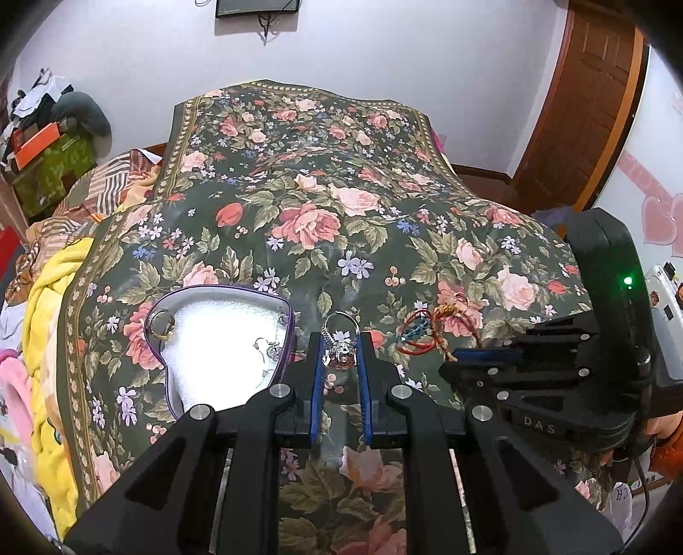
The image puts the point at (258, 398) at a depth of 7.3cm.
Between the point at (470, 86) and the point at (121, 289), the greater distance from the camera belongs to the point at (470, 86).
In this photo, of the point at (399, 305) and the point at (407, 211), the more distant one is the point at (407, 211).
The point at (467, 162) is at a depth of 178.6cm.
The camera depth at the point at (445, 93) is 130.2cm.
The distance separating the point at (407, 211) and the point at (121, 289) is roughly 30.4cm.
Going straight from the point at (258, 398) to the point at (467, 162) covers 220.2cm.
